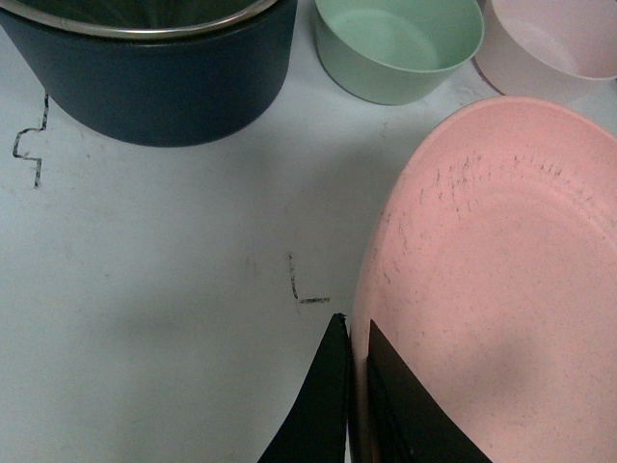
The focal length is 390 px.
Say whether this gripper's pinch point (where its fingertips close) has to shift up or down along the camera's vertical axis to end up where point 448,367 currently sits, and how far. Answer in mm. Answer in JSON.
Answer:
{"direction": "down", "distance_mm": 23}

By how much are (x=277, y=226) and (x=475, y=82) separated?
8.15 inches

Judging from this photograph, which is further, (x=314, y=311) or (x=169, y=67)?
(x=314, y=311)

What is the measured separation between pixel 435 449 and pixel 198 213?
0.624 ft

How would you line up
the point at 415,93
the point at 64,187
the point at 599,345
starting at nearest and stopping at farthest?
the point at 599,345, the point at 64,187, the point at 415,93

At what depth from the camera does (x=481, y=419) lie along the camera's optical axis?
131mm

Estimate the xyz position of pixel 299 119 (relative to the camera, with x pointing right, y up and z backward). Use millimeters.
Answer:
(-6, 81, -264)

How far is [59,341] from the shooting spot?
0.18m

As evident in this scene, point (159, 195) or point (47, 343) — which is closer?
point (47, 343)

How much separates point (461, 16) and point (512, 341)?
9.38 inches

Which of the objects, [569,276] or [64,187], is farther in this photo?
[64,187]

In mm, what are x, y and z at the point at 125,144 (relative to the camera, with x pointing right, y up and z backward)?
(-112, 57, -235)

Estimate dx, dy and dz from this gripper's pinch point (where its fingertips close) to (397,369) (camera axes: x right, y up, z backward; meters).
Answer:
(0.009, -0.006, 0.023)

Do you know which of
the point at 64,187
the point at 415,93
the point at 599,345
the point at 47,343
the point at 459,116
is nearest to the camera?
the point at 459,116

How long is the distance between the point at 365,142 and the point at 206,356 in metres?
0.17

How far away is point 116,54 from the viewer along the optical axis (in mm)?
159

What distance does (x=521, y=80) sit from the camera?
283mm

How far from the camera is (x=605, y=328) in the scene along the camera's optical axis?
168 millimetres

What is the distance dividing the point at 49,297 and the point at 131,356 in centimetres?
5.2

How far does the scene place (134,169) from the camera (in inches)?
9.01

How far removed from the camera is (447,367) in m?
0.13

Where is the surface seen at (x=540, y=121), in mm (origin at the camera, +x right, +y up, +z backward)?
(97, 49, -160)

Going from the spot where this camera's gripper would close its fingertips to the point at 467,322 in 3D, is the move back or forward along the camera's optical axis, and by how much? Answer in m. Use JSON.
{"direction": "forward", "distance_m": 0.038}

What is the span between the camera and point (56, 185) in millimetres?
217

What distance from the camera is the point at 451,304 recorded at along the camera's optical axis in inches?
5.51

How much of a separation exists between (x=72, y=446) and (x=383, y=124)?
257mm

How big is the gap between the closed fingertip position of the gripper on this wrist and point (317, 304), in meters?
0.11
